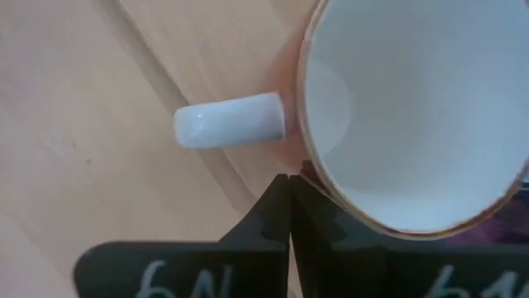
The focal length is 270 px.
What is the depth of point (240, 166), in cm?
20.4
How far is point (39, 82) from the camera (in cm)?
20.2
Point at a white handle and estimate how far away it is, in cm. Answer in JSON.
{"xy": [231, 120], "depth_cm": 11.2}
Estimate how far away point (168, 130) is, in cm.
22.7
